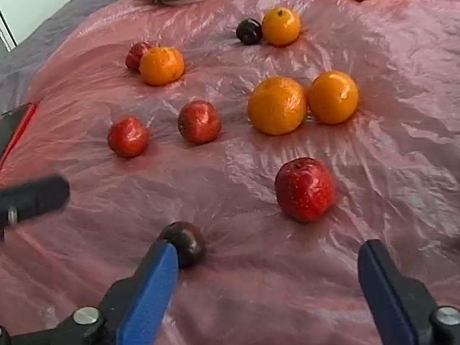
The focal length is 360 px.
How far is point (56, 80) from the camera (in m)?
0.386
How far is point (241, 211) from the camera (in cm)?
20.5
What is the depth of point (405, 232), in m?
0.172
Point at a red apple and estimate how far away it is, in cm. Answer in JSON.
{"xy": [304, 186], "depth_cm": 18.8}
